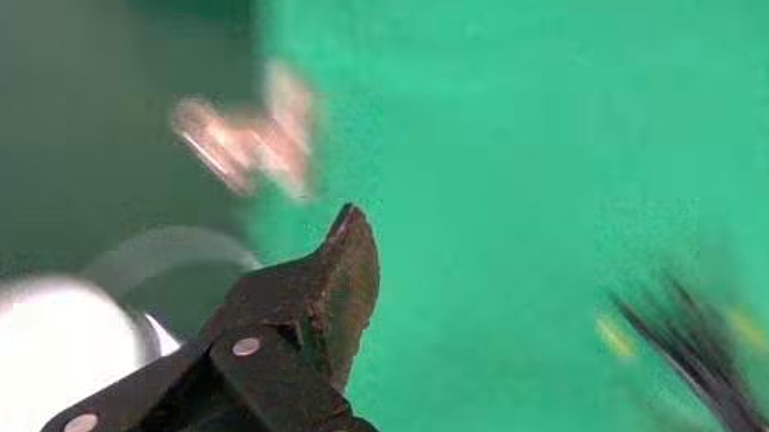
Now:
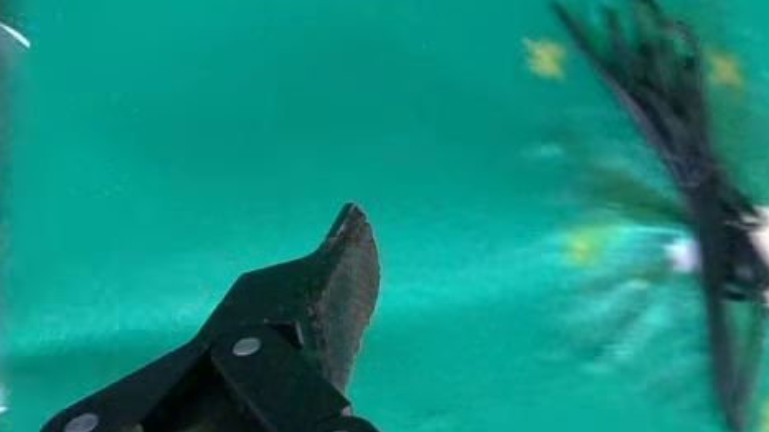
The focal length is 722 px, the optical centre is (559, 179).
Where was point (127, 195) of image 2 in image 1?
out of view
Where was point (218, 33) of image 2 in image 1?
[382, 330]
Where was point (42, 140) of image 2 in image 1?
hidden
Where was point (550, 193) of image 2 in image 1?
[625, 425]
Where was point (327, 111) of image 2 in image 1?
[460, 378]
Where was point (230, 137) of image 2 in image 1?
[394, 405]
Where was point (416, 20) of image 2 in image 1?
[517, 306]
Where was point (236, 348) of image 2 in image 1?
on the gripper
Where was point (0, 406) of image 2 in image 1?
out of view
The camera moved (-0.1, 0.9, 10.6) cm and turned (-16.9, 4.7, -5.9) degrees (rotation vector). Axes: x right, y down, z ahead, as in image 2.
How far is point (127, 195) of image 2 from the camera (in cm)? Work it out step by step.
Match in image 1: out of view, so can't triangulate
Depth by eye: about 23.4 cm
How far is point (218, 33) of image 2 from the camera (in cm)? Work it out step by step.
Match in image 1: (382, 330)
Lens distortion: small
Without the rotation = (382, 330) rotated by (16.9, -4.7, 5.9) degrees = (317, 94)
Shift in x = 317 - 218 = 99 px
Pixels from centre = 317 - 559 = -242 px
Depth = (focal length * move right - pixels from centre * move ahead) / shift = (722 * (-0.1) - (-242) * 10.6) / 99 = (-72.2 - (-2565.2)) / 99 = 2493 / 99 = 25.2 cm
